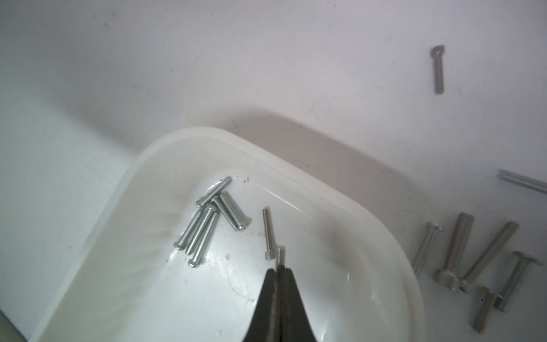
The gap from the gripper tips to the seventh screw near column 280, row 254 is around 1.8 in.
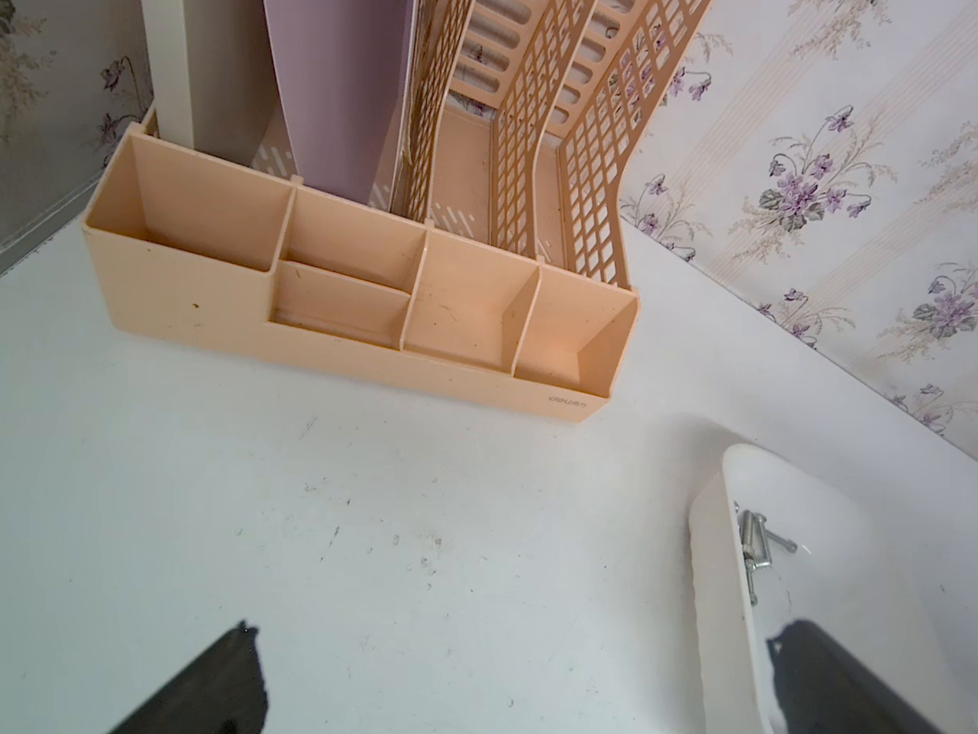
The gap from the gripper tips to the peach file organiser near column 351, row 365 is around 11.5 in.
